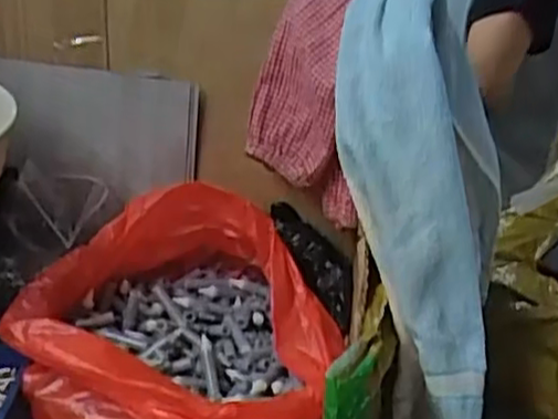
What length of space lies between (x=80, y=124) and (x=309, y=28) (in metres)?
0.21

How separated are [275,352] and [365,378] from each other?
0.14 meters

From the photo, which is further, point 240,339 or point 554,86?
point 554,86

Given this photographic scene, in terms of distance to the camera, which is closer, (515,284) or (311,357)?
(311,357)

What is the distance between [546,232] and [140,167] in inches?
15.81

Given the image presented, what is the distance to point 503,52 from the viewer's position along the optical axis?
1.04 metres

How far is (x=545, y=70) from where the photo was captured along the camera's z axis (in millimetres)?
1157

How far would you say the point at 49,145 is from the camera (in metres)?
0.68

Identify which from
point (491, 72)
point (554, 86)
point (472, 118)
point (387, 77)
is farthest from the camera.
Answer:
point (554, 86)

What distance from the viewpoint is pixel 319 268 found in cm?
65.9

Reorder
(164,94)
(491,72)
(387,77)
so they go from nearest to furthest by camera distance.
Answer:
(387,77)
(164,94)
(491,72)

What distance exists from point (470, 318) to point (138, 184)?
352mm

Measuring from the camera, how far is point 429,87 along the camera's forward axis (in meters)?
0.50

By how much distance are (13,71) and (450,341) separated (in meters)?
0.39

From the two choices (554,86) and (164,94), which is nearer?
(164,94)

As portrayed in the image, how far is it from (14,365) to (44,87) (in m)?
0.21

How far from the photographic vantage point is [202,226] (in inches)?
24.83

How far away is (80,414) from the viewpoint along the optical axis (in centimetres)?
51.9

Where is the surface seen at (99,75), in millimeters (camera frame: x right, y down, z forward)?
(-138, -103, 611)

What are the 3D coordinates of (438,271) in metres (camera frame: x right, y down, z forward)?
(0.105, 0.041, 0.512)

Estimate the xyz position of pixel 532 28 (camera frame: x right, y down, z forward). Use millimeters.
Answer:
(350, -251, 1077)

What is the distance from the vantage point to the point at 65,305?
591mm

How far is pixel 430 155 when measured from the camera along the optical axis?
0.50m
